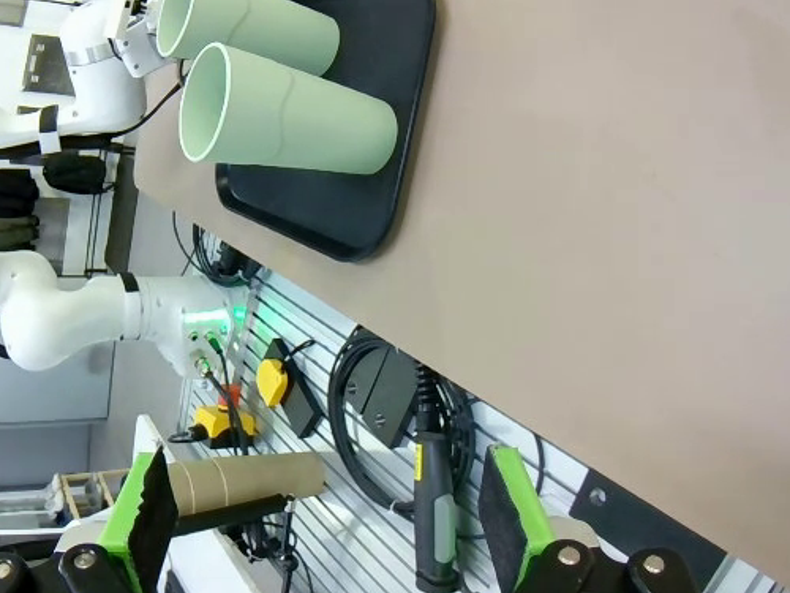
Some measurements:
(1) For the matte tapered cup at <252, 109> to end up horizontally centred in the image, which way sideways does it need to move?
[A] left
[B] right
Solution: B
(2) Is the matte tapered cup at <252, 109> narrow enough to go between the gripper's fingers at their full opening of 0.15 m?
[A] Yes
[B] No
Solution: A
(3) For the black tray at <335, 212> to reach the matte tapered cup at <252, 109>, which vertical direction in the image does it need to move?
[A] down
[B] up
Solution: B
